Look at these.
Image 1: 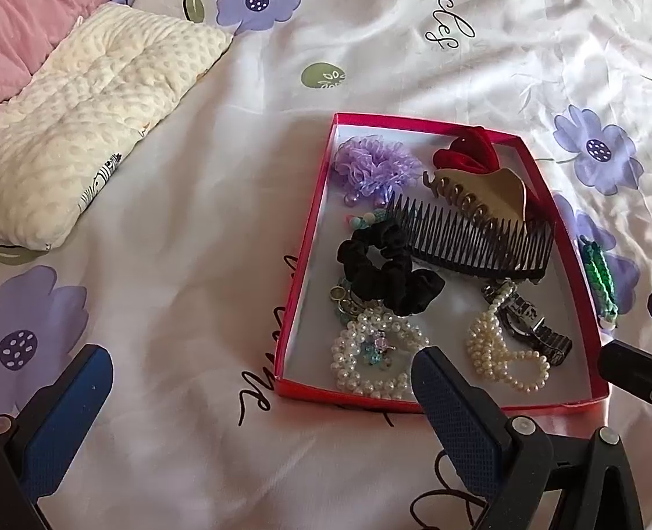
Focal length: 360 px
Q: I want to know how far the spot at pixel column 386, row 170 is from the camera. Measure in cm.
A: That's 28.5 cm.
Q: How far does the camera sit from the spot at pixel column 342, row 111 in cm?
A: 38.8 cm, roughly.
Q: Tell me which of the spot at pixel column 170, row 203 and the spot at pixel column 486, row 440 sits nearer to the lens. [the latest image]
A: I'd say the spot at pixel column 486, row 440.
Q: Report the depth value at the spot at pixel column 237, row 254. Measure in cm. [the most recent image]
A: Estimated at 26.2 cm.
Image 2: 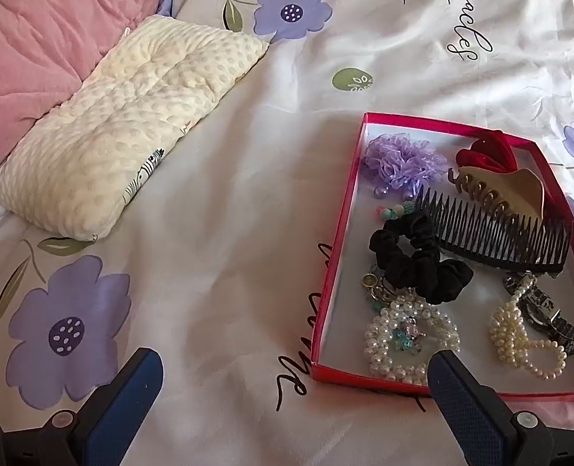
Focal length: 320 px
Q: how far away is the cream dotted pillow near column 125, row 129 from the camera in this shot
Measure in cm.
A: That's 30.1 cm.
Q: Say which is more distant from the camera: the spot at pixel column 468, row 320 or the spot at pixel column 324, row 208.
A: The spot at pixel column 324, row 208 is the farther one.
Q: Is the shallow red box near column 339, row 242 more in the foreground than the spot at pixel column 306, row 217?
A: yes
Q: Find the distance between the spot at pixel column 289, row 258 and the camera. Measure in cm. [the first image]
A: Roughly 26.1 cm.
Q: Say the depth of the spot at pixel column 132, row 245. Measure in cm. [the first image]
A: About 26.2 cm.
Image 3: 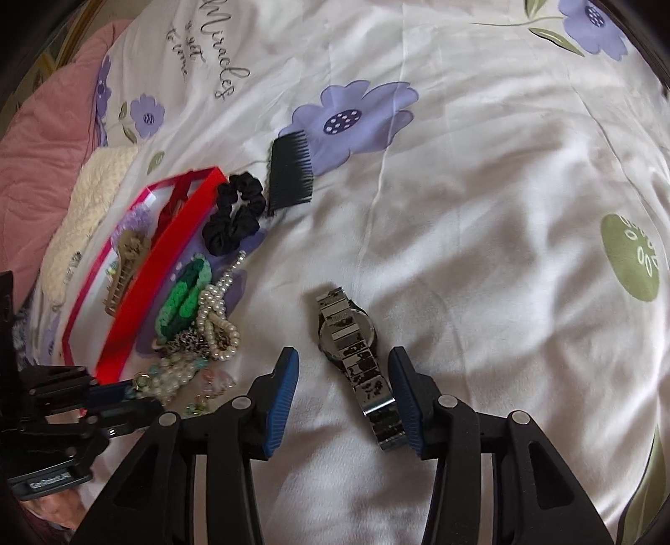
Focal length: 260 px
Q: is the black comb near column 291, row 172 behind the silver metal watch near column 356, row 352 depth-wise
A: yes
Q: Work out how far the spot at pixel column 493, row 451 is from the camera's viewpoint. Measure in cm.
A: Around 6.2 cm.
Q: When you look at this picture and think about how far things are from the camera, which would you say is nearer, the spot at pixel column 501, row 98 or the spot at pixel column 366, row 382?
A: Should be the spot at pixel column 366, row 382.
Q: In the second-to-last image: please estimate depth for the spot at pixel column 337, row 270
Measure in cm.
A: Depth: 21.7 cm.
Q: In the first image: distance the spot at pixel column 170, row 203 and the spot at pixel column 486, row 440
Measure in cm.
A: About 30.0 cm apart.
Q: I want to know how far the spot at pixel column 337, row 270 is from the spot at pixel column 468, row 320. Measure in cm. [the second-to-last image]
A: 9.8 cm or so.
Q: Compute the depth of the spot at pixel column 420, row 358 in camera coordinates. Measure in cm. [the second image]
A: About 16.4 cm from the camera.
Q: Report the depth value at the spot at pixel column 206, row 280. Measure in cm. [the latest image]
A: Close to 19.1 cm.
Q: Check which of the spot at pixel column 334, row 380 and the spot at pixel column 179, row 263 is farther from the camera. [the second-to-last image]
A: Probably the spot at pixel column 179, row 263.
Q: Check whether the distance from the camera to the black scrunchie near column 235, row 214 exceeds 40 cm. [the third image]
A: no
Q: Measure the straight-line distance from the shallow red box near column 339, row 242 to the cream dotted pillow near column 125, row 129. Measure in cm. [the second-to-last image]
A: That's roughly 25.7 cm.
